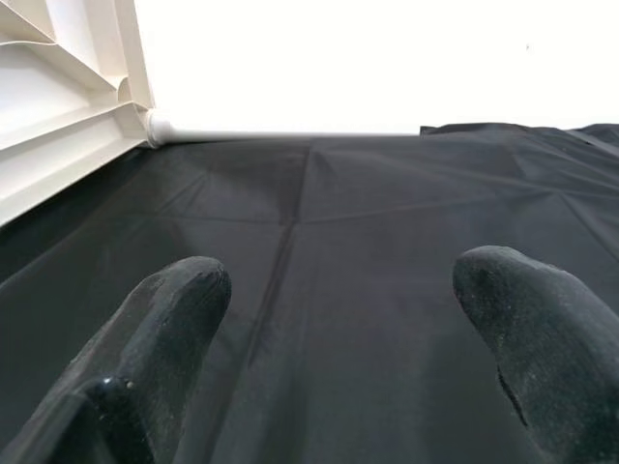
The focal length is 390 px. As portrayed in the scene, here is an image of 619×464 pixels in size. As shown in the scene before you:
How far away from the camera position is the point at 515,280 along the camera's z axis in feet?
0.257

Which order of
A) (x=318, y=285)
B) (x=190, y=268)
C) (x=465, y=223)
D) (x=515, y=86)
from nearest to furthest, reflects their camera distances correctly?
(x=190, y=268) → (x=318, y=285) → (x=465, y=223) → (x=515, y=86)

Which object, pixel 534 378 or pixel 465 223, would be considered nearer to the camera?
pixel 534 378

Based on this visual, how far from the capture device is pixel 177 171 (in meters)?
0.419

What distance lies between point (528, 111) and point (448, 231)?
1.193ft

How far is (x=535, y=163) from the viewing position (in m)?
0.355

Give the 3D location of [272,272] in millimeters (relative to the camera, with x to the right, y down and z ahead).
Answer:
(-21, 27, 226)

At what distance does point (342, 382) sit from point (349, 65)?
18.85 inches

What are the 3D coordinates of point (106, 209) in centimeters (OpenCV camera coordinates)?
(-17.1, -1.5, 32.8)

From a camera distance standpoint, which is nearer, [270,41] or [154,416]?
[154,416]

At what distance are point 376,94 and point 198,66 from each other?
26.2 cm

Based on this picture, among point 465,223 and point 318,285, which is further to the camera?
point 465,223

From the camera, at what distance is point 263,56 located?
1.810ft

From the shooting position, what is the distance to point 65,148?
1.303 feet

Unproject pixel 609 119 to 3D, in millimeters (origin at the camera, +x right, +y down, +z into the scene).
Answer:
(391, -139, 497)

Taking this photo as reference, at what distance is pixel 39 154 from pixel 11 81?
0.065 metres

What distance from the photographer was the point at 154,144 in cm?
53.8

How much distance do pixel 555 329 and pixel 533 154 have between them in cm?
36.9

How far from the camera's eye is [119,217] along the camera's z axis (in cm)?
30.9

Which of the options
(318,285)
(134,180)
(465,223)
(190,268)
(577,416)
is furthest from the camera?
(134,180)

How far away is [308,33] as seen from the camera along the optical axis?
530 mm

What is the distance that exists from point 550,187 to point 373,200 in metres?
0.144

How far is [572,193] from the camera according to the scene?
29.4 cm
